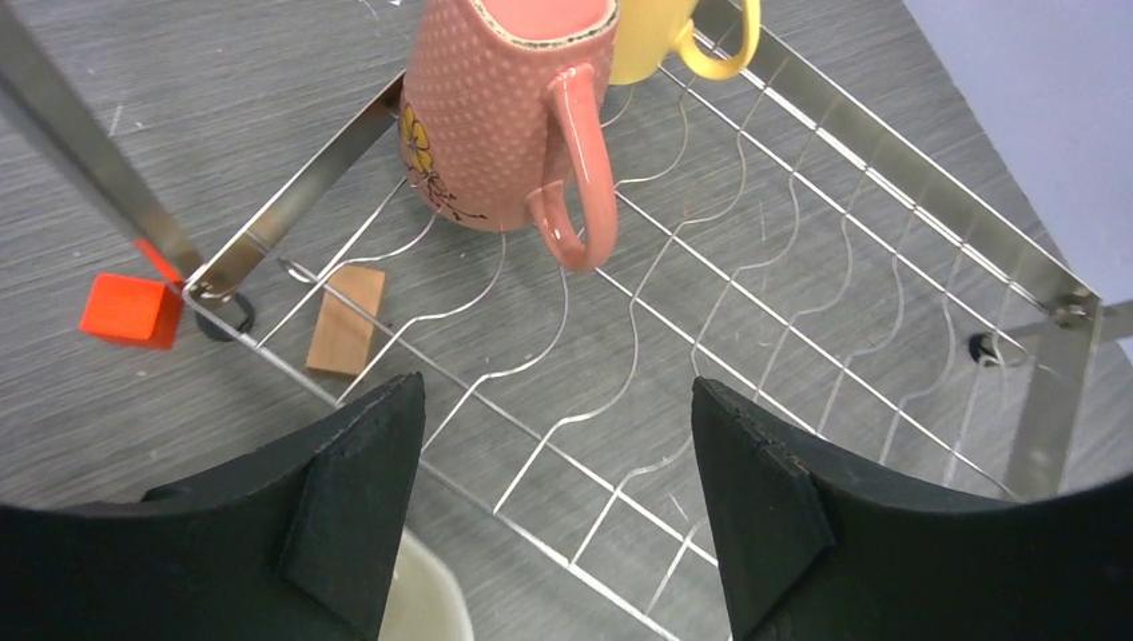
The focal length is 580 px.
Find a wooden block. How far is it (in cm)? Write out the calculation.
Location: (131, 314)
Opposite edges: (126, 345), (136, 278)
Apparent size = sqrt((136 - 126)^2 + (345 - 278)^2) = 68 px
Physical size ≈ 2.8 cm
Distance from the camera = focal length * physical size / apparent size = 580 * 2.8 / 68 = 23.9 cm
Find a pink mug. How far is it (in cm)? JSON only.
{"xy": [509, 60], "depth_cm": 17.4}
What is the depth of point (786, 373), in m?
0.344
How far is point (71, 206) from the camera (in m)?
0.264
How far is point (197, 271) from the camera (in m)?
0.200
